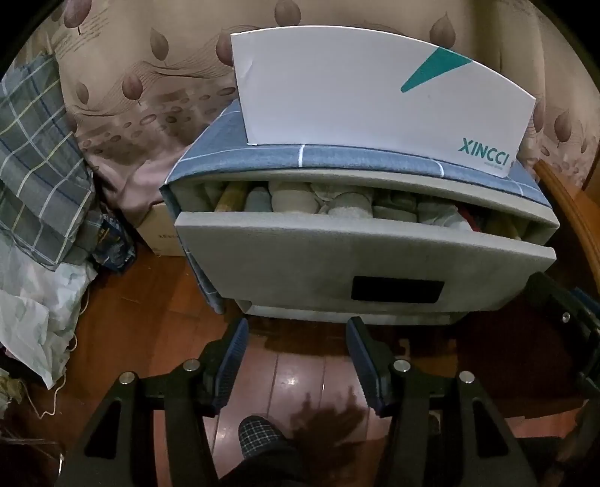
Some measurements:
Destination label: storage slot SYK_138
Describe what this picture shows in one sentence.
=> Black gripper fingers are in front of a partly open grey drawer holding rolled-up soft items, with a white box on top of the unit and a patterned curtain behind it.
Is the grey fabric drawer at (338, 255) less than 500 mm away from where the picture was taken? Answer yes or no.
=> yes
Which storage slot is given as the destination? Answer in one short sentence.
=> The destination is storage slot SYK_138.
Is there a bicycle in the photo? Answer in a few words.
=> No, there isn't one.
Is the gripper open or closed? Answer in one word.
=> Open
